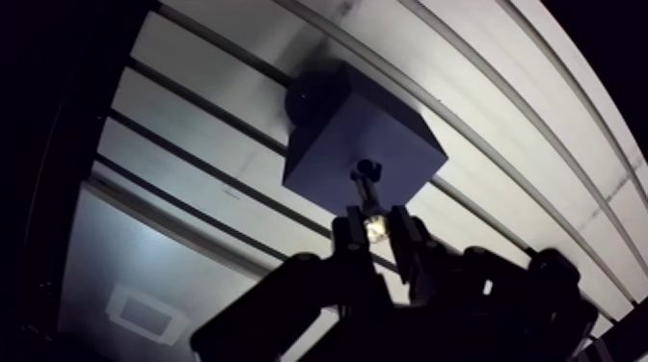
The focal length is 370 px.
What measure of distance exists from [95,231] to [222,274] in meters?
0.140

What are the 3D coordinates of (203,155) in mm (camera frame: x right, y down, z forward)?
(-88, -24, 298)

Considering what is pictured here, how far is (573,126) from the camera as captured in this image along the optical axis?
272mm

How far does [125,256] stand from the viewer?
0.347 meters

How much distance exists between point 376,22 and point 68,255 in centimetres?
39.3

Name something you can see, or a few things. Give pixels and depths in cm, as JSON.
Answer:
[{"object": "blue block", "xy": [337, 125], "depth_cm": 20.7}, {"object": "slotted bench", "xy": [193, 125], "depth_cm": 28.4}]

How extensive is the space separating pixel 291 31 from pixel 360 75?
0.058 metres

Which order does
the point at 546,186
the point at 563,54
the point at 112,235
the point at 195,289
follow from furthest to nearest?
the point at 195,289 → the point at 112,235 → the point at 546,186 → the point at 563,54

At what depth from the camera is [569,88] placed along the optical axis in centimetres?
25.4

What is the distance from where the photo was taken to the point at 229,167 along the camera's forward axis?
30.3cm

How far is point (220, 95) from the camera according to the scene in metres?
0.270

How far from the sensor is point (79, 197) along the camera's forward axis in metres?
0.307

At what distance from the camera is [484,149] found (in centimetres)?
29.7

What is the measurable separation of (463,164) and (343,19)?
15.7 centimetres

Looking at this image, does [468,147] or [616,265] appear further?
[616,265]

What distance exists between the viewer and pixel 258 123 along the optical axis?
282 millimetres

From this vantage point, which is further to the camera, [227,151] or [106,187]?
[106,187]

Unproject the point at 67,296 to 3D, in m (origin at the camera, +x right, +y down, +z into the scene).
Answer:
(-0.319, 0.147, 0.394)
